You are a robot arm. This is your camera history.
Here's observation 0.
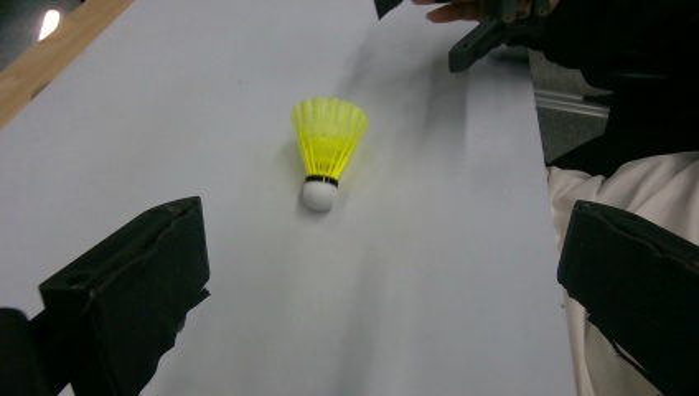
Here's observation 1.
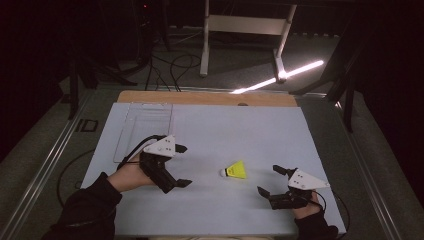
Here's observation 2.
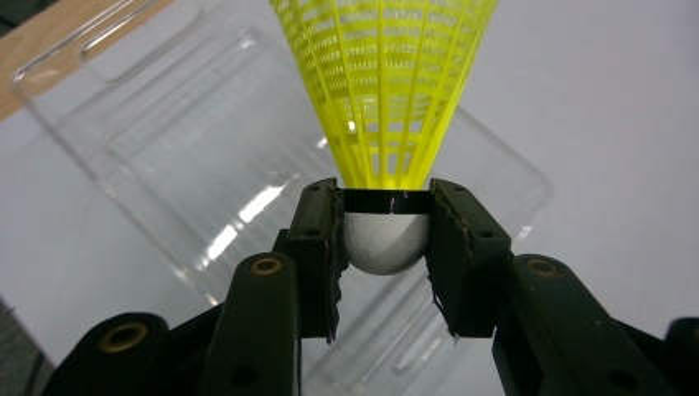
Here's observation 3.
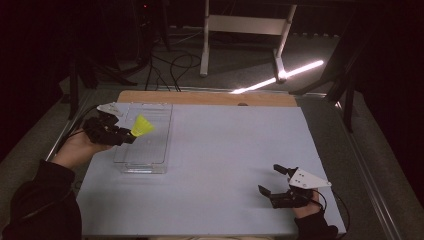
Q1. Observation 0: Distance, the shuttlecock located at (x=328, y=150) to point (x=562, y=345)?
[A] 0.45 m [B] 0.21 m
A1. [B]

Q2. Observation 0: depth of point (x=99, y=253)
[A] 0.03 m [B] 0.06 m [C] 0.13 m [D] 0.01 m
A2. [B]

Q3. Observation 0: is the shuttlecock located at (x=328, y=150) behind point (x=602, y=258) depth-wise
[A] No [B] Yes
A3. [B]

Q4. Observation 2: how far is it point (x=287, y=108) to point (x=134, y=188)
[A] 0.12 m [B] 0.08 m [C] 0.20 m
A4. [A]

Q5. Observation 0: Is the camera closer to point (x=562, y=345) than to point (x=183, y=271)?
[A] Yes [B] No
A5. [B]

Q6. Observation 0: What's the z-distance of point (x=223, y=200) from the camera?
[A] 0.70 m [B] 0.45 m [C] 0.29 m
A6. [C]

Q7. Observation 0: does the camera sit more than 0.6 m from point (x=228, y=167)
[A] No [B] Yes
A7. [A]

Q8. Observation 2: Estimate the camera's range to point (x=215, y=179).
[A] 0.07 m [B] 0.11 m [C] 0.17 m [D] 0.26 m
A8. [D]

